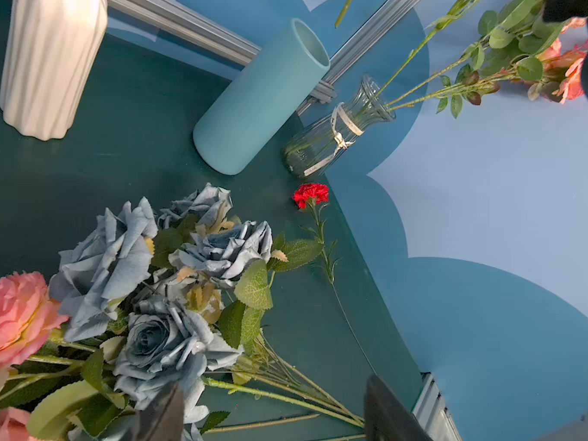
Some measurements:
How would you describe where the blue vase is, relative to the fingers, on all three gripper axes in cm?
Right: 0.2 centimeters, up: 6.6 centimeters, forward: 31.8 centimeters.

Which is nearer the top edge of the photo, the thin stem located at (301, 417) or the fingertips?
The fingertips.

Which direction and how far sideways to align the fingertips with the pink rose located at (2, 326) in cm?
Left: 16.4 centimeters.

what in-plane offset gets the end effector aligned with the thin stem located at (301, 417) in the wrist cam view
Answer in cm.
Right: 3.5 centimeters, down: 29.5 centimeters.

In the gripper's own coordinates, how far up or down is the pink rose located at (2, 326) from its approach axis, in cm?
Down: 4.5 centimeters.

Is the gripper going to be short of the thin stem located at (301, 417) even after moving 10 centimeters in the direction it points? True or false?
True.

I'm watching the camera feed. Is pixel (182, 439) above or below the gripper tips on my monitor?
Below.

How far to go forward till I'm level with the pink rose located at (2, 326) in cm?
6.5 centimeters.

